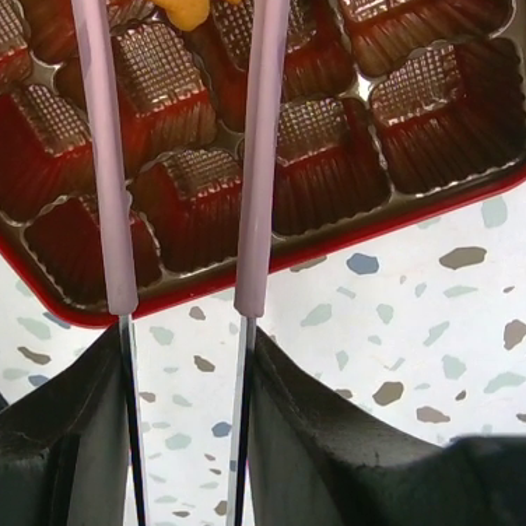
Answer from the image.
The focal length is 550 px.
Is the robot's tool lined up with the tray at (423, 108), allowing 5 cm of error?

Nope

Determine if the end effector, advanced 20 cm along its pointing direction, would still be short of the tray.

Nope

